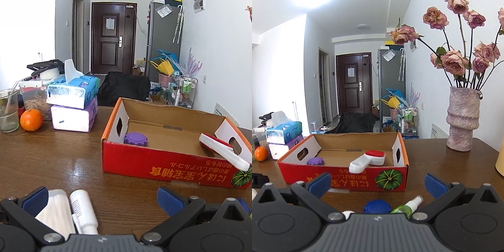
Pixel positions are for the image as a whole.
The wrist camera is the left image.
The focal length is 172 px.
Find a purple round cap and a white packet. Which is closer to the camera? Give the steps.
Purple round cap: pixel (136, 138), depth: about 37.2 cm
White packet: pixel (57, 210), depth: about 19.9 cm
Compare the depths: 19.9 < 37.2
Closer: white packet
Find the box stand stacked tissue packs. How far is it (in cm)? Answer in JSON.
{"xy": [73, 105], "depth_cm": 39.1}
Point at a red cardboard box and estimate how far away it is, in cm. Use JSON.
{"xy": [168, 164], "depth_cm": 26.6}
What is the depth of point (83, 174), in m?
0.31
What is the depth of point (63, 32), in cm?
237.3
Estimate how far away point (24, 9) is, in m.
1.81
